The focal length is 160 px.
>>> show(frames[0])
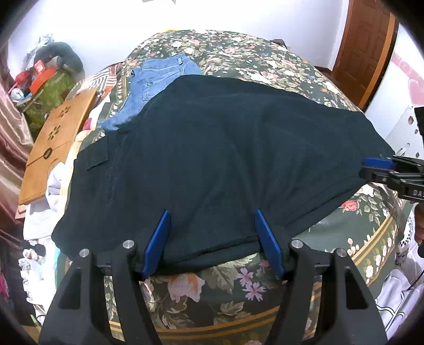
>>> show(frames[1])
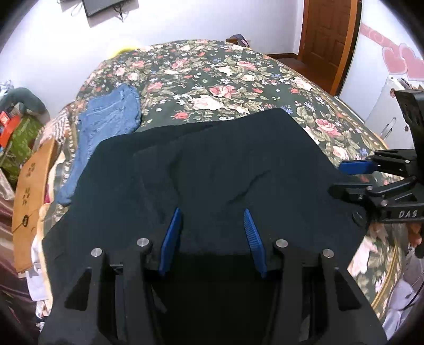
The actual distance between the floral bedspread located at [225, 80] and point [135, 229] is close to 14.4 inches.
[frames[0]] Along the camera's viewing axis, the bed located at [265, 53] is 17.4 inches out.
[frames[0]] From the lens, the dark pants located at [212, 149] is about 5.7 inches away.
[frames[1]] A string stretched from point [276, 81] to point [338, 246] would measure 14.5 inches.
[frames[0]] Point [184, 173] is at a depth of 5.3 inches.
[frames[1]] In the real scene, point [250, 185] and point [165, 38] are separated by 59.4 inches, point to point.
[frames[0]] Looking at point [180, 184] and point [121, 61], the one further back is point [121, 61].
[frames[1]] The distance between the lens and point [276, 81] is 13.0 inches.
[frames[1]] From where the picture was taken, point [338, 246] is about 3.7 inches away.
